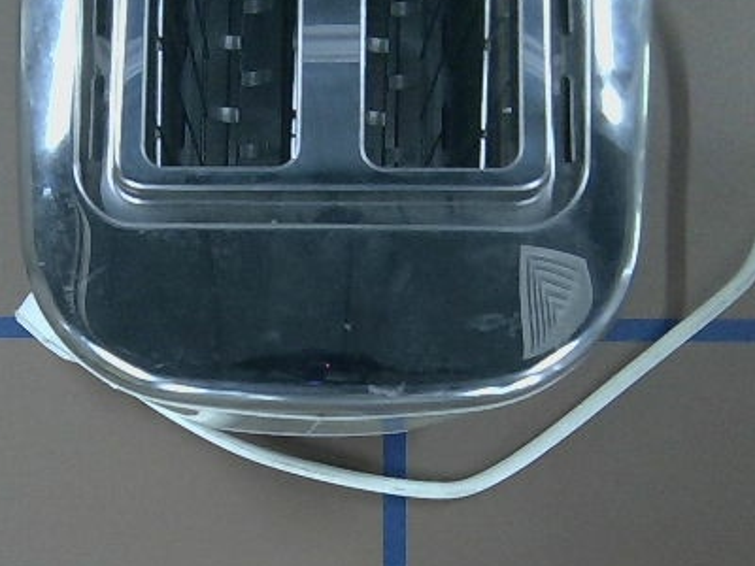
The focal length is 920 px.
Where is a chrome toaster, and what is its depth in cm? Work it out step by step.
Position in the image: (336, 166)
Edge pixels: (23, 216), (642, 216)
Apparent size = 642 − 23 = 619 px
True size ≈ 14.9 cm
Depth = focal length × true size ÷ apparent size = 920 × 14.9 ÷ 619 = 22.1 cm
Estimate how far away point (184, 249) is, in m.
0.218
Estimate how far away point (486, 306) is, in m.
0.216
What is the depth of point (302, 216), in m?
0.217
